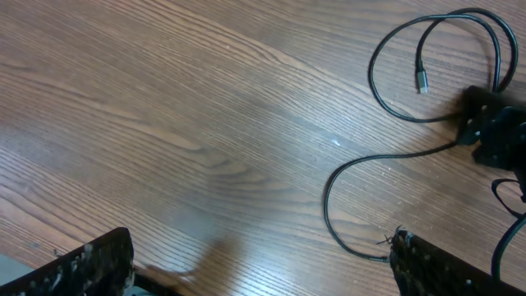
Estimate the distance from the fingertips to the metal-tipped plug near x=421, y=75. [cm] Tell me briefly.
Approximately 35.0 cm.
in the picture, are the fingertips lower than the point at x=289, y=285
No.
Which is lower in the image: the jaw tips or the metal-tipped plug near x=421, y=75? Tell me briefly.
In the image, the jaw tips appear lower than the metal-tipped plug near x=421, y=75.
